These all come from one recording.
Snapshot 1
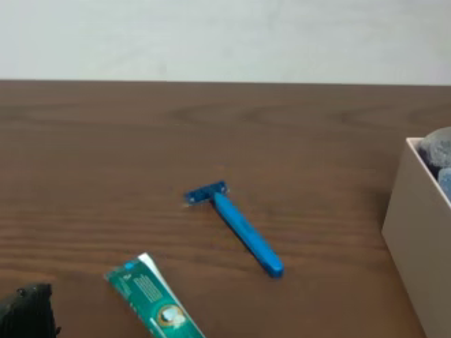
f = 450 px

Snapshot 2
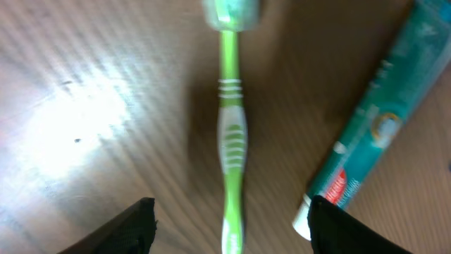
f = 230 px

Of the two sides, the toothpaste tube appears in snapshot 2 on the right.
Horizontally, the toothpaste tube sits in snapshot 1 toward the left.
